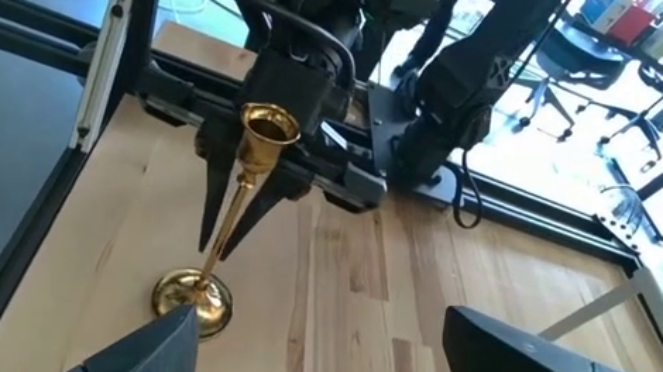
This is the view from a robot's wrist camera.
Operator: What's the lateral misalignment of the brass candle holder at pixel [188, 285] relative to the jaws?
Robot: Around 9.4 centimeters left.
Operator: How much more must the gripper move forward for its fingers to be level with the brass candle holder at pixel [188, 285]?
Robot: It's 25.0 centimeters.
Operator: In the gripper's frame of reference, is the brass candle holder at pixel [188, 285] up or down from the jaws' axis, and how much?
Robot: Move 10.9 centimeters down.
